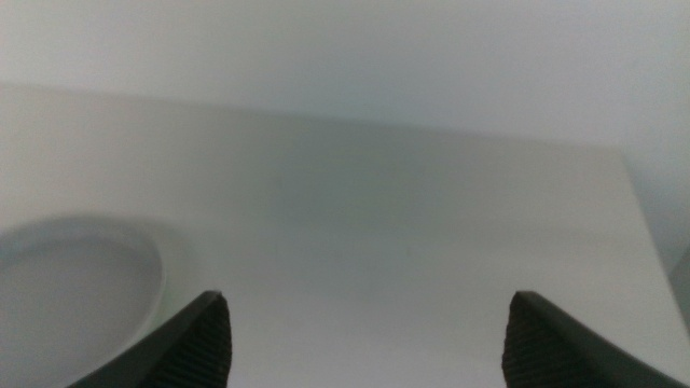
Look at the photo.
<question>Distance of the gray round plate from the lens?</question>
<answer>40.5 cm</answer>
